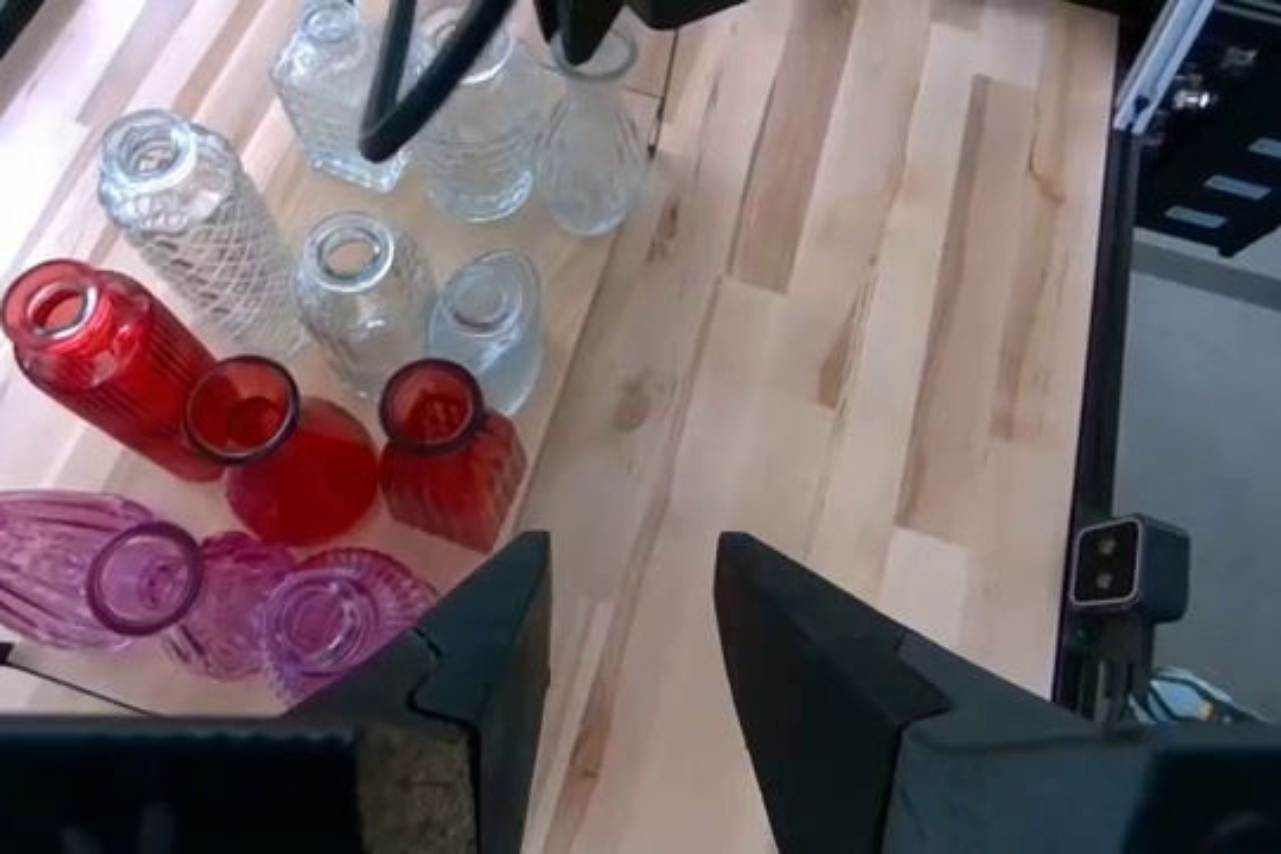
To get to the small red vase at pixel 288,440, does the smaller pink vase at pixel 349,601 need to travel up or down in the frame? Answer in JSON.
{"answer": "up"}
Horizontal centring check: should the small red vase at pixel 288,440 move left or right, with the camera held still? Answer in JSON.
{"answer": "right"}
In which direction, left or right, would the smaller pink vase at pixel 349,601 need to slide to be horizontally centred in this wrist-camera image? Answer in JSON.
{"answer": "right"}
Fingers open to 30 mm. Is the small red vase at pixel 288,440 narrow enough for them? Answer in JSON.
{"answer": false}
